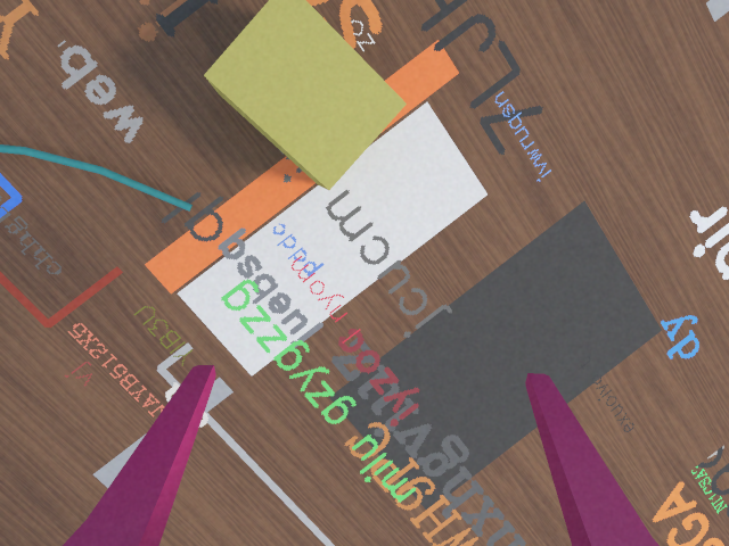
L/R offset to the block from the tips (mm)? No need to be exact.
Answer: 26 mm left
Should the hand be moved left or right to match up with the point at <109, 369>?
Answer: left
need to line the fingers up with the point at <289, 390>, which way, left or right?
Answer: left
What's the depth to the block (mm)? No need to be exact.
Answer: 192 mm
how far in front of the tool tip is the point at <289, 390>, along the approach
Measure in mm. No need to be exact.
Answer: 99 mm
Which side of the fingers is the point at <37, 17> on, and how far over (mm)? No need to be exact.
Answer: 144 mm left
